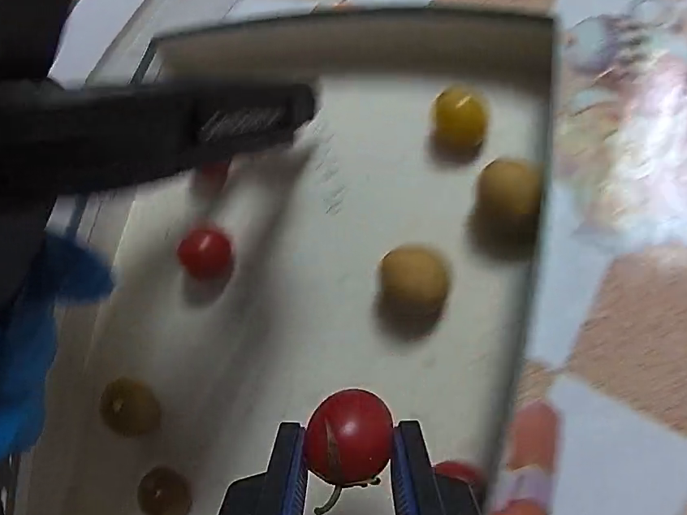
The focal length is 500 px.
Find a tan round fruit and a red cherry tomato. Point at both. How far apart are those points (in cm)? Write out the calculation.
Tan round fruit: pixel (130, 405), depth ~ 19.1 cm
Red cherry tomato: pixel (206, 248), depth ~ 20.0 cm
Offset across the image ~ 7.2 cm
Depth offset = 20.0 - 19.1 = 0.9 cm
Straight-line distance = sqrt(offset across the image**2 + depth offset**2) = sqrt(7.2**2 + 0.9**2) = 7.3 cm
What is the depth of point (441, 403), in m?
0.173
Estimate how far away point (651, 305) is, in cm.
15.6
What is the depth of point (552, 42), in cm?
16.6
